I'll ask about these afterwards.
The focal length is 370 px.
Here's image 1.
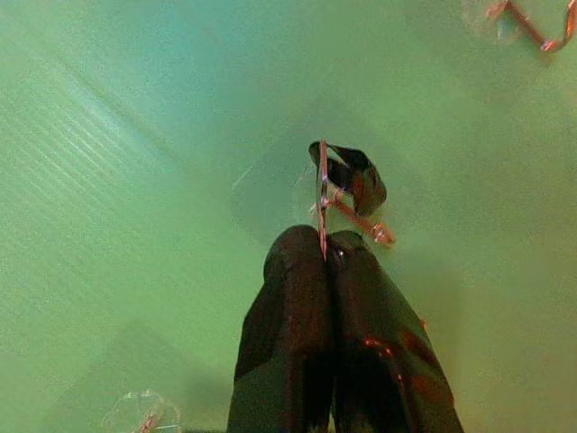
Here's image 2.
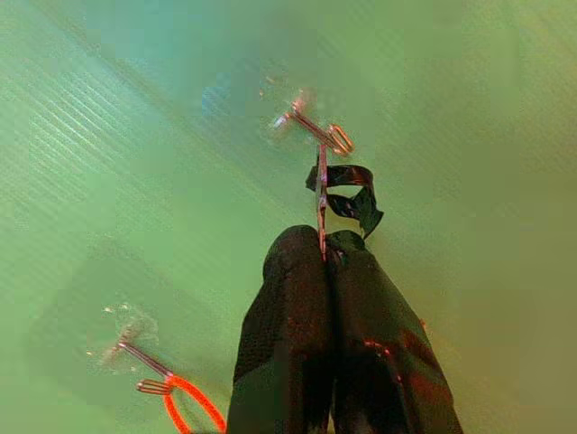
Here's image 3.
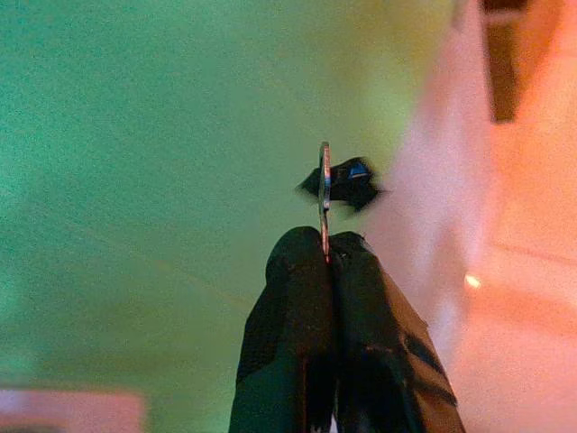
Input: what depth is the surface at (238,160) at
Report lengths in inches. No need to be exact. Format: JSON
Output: {"result_in": 7}
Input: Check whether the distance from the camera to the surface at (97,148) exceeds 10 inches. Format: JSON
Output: {"result": false}
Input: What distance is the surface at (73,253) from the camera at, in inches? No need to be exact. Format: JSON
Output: {"result_in": 5}
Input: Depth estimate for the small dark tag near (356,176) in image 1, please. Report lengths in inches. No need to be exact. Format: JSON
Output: {"result_in": 4}
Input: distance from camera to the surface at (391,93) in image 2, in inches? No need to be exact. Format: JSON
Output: {"result_in": 6}
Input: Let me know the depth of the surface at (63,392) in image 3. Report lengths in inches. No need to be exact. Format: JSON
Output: {"result_in": 6}
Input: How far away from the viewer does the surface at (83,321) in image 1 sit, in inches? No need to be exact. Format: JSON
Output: {"result_in": 5}
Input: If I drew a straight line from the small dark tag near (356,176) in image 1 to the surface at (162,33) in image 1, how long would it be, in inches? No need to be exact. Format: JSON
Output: {"result_in": 4}
